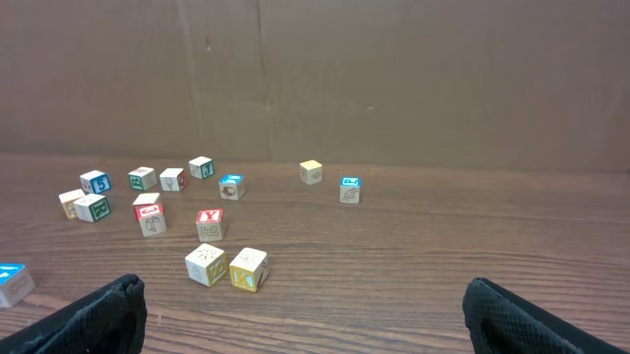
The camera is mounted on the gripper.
Centring the cream cube at (207, 261) horizontally in the photo means moving it to the right.
to line up with the gripper, the blue-topped cube at (16, 280) should go in the frame to the right.
